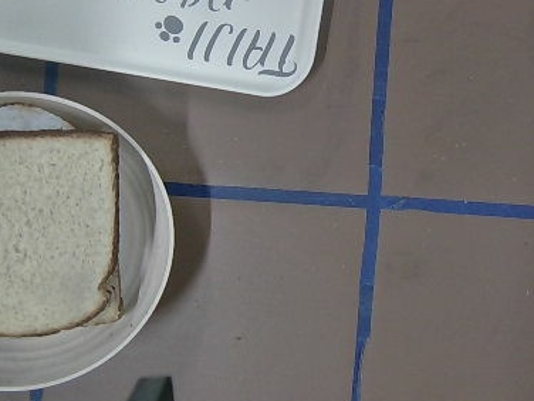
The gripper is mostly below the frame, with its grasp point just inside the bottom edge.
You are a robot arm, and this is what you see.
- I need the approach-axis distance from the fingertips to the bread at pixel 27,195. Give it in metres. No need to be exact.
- ~0.28 metres
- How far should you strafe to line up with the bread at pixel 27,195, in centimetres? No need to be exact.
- 21 centimetres left
